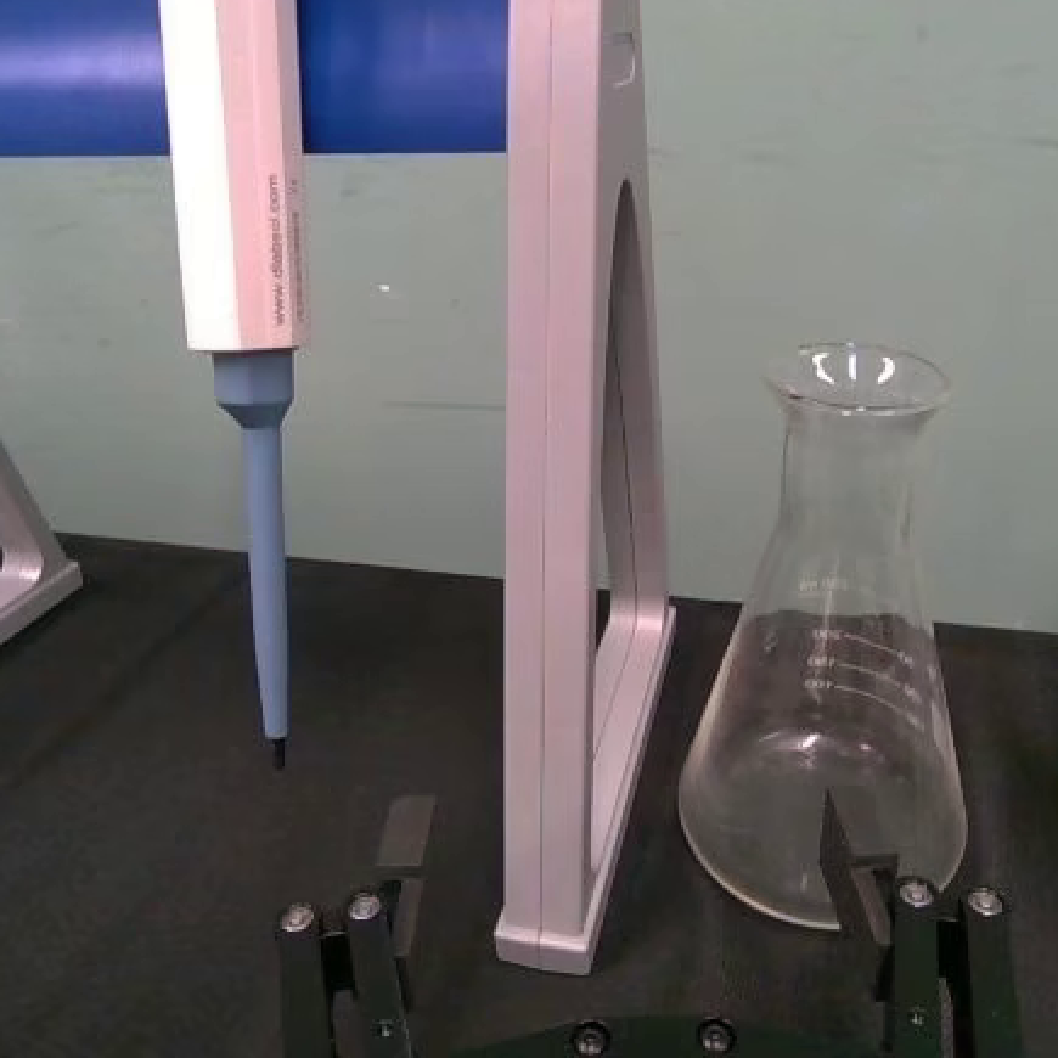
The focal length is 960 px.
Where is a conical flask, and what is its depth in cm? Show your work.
Location: (825, 699)
Endpoints: (803, 350), (826, 925)
Apparent size = √((826 − 803)² + (925 − 350)²) = 575 px
True size ≈ 15.4 cm
Distance = focal length × true size / apparent size = 960 × 15.4 / 575 = 25.7 cm
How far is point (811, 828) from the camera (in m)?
0.246
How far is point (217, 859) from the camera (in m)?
0.296
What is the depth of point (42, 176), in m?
0.720
